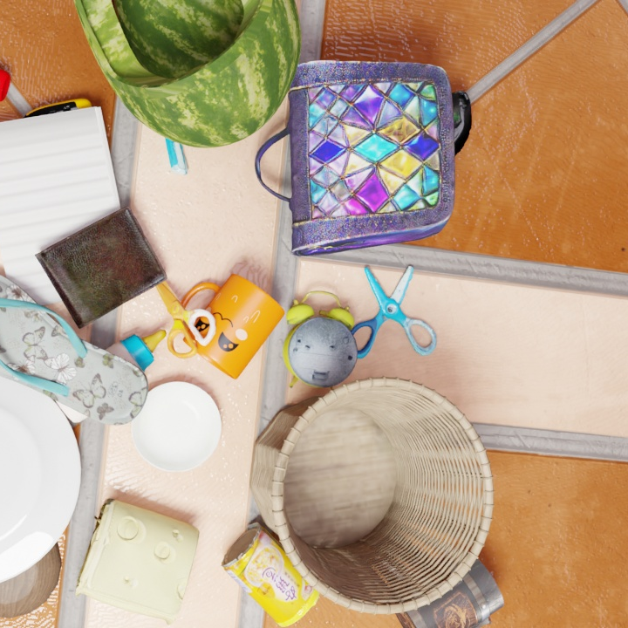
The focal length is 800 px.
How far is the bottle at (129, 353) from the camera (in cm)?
91.3
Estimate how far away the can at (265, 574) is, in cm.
92.2
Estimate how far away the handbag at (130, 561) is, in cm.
89.6
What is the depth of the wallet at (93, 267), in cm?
91.3
